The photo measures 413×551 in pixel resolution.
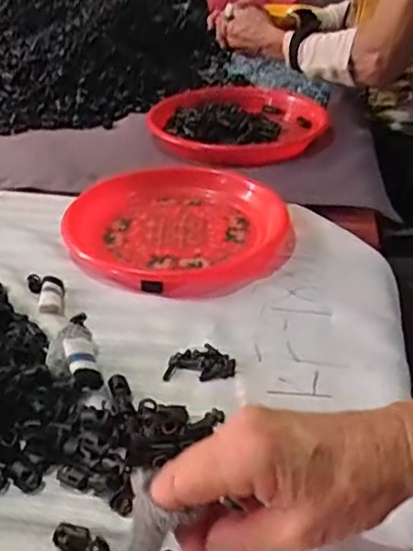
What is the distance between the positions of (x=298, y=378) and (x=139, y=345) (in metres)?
0.131

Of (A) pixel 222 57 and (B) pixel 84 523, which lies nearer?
(B) pixel 84 523

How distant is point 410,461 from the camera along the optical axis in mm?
260

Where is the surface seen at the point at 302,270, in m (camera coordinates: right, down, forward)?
(0.089, -0.004, 0.563)

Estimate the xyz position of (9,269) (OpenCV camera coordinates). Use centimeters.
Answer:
(-18.8, -0.6, 58.1)

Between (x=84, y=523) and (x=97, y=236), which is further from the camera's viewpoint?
(x=97, y=236)

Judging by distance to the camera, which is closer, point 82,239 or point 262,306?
point 262,306

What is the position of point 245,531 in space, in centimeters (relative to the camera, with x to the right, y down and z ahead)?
(1.8, 11.8, 27.4)

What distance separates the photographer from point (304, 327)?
1.643 ft

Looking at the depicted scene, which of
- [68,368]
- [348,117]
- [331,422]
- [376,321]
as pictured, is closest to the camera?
[331,422]

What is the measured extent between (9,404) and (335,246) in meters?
0.333

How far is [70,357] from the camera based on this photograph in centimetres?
44.5

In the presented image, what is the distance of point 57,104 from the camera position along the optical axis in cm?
89.1

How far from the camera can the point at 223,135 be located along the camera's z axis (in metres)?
0.771

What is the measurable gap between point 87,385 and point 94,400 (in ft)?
0.060

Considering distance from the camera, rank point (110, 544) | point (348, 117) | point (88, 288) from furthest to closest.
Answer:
point (348, 117), point (88, 288), point (110, 544)

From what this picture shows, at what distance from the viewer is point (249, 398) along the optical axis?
1.428 feet

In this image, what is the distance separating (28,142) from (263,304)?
18.16 inches

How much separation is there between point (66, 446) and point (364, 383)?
0.715 ft

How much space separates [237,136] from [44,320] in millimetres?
387

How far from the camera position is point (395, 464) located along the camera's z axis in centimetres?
26.0

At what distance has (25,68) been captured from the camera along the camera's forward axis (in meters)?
0.940

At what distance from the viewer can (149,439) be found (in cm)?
38.8
